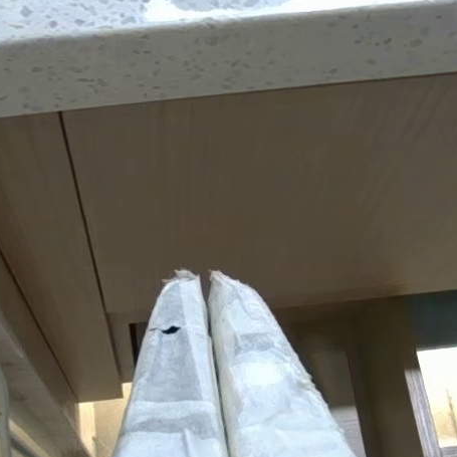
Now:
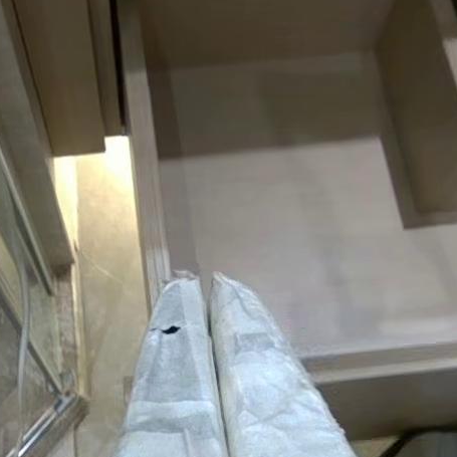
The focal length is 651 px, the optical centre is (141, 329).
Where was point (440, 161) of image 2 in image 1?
out of view
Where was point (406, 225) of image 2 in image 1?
out of view
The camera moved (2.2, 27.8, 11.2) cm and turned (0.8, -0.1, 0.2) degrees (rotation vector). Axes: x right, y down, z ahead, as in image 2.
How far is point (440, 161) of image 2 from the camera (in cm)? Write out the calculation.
Same point in image 1: out of view, so can't triangulate
Depth by eye ≈ 53.9 cm
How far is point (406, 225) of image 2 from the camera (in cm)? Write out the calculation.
Same point in image 1: out of view, so can't triangulate
Depth by eye ≈ 59.1 cm
